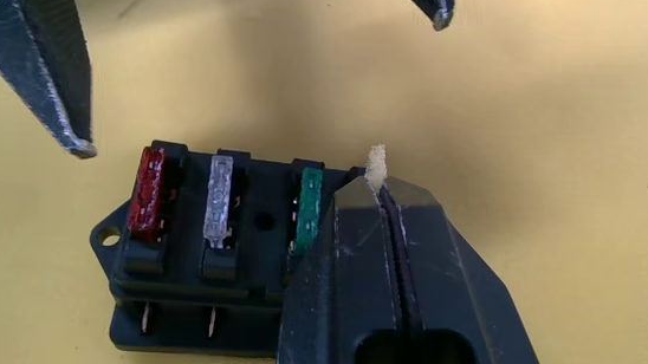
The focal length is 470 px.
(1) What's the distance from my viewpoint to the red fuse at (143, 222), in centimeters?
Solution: 10.1 cm.
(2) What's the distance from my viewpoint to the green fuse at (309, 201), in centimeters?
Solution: 10.7 cm.
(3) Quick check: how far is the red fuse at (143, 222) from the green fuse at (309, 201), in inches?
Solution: 1.4 in.
